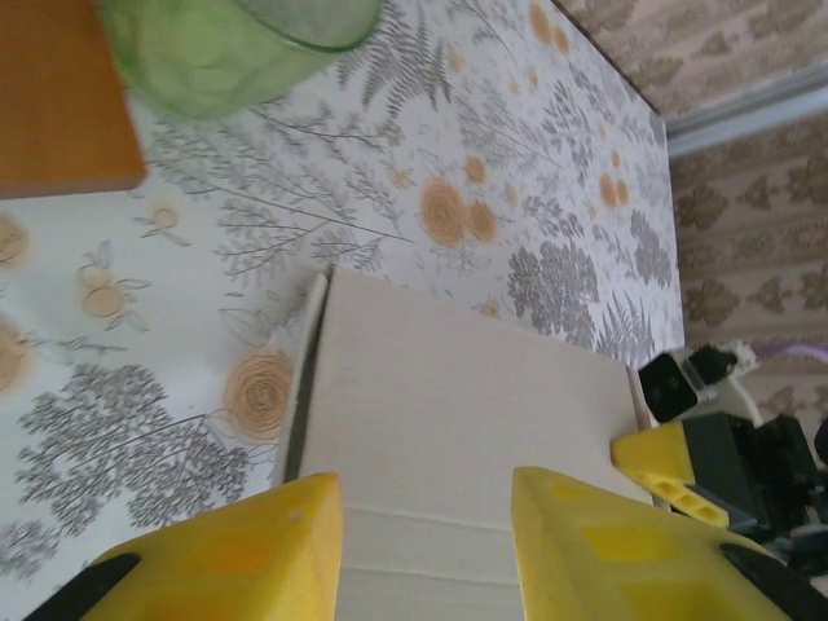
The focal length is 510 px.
Q1. Would the gripper's fingertips need to travel more than 10 cm in a straight line to reach the orange board @ (67, 136)?
1) No
2) Yes
A1. 2)

Q2. Please indicate whether the green cup @ (205, 58) is to the right or left of the gripper jaws in the image.
1) left
2) right
A2. 1)

Q3. moving the gripper 28 cm forward: do the fingertips end up past the green cup @ (205, 58)?
1) Yes
2) No
A3. 1)

